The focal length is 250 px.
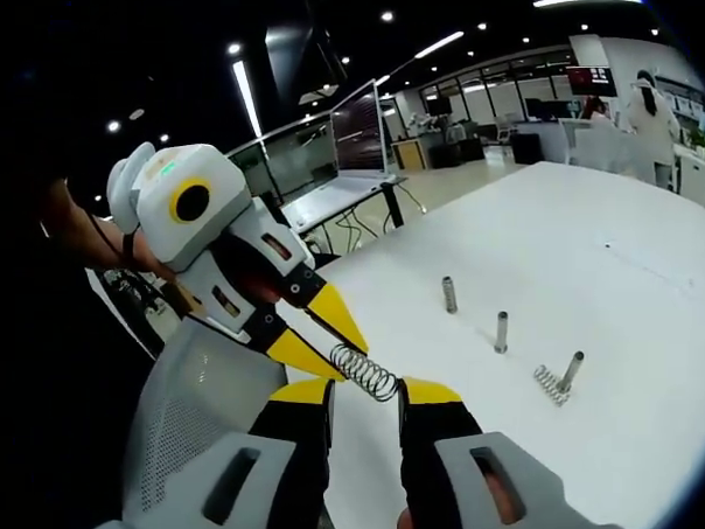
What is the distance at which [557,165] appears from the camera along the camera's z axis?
2.346 feet

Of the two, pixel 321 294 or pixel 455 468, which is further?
pixel 321 294

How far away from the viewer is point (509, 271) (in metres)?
0.350

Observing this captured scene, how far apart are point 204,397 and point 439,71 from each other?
21.830 ft

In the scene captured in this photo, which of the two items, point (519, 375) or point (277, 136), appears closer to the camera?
point (519, 375)

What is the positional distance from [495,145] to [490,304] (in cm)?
524.6

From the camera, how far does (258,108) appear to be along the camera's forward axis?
13.831ft

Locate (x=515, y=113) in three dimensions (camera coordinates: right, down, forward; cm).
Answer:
(335.4, -320.6, 361.9)

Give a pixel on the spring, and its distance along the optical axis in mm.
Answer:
(365, 371), 128 mm

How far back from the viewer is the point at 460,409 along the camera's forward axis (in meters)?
0.070

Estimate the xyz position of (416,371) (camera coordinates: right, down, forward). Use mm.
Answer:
(76, 129, 270)

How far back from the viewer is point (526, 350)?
22.3cm

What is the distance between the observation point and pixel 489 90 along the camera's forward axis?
3.786 meters

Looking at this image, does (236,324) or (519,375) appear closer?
(236,324)

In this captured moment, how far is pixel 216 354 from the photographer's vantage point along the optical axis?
28.9 cm

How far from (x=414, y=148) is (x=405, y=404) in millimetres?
5320

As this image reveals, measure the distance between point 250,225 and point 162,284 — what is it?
7.647 feet

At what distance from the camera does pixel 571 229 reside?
0.361 metres
